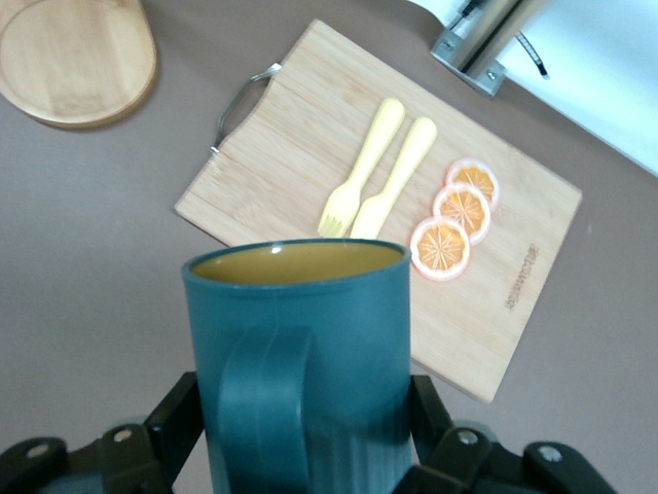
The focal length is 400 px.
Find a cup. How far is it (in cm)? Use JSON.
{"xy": [300, 321], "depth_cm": 10.8}
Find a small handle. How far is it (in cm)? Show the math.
Location: (261, 391)
Edges: (218, 408), (301, 410)
Size in the image = √((301 − 218)² + (410 − 408)²) = 83 px
Actual size ≈ 2.0 cm
Depth = focal length × actual size / size in the image = 400 × 2.0 / 83 = 9.6 cm
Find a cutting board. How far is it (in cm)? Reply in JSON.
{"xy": [263, 189], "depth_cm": 35.6}
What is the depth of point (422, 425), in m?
0.128
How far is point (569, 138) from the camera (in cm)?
44.5
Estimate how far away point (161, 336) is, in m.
0.333
